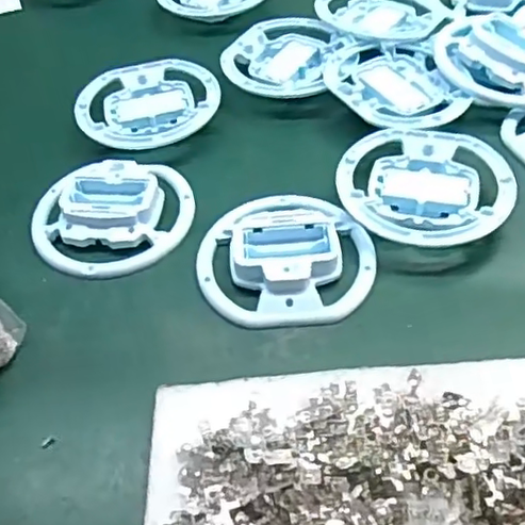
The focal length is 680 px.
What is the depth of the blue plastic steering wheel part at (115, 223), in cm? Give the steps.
Endpoints: (31, 219), (194, 219)
True size ≈ 10.4 cm
Apparent size = 194 - 31 = 163 px
Depth = focal length · true size / apparent size = 680 · 10.4 / 163 = 43.4 cm
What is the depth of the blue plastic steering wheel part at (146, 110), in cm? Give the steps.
Endpoints: (75, 120), (220, 92)
True size ≈ 11.1 cm
Apparent size = √((220 - 75)² + (120 - 92)²) = 148 px
Depth = focal length · true size / apparent size = 680 · 11.1 / 148 = 51.0 cm
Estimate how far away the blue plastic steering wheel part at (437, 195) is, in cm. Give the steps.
Endpoints: (335, 186), (517, 192)
True size ≈ 11.4 cm
Apparent size = √((517 - 335)² + (192 - 186)²) = 182 px
Depth = focal length · true size / apparent size = 680 · 11.4 / 182 = 42.6 cm
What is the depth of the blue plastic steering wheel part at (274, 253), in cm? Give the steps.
Endpoints: (196, 261), (376, 261)
True size ≈ 10.7 cm
Apparent size = 376 - 196 = 180 px
Depth = focal length · true size / apparent size = 680 · 10.7 / 180 = 40.4 cm
